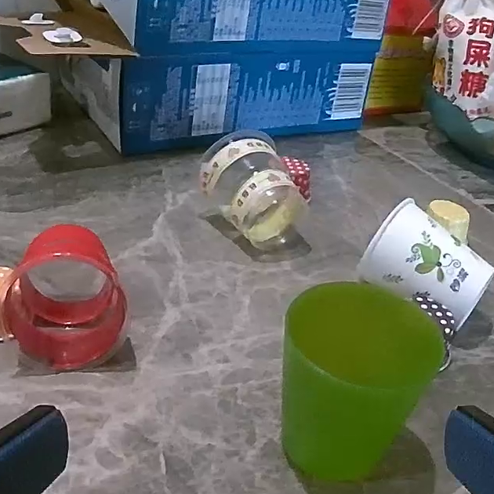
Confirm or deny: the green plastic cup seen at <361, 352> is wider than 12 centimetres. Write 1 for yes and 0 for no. 0
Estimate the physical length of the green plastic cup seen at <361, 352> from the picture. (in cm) About 10.1 centimetres
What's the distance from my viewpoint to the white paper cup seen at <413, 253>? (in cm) About 38.5 centimetres
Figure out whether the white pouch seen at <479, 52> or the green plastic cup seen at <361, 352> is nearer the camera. The green plastic cup
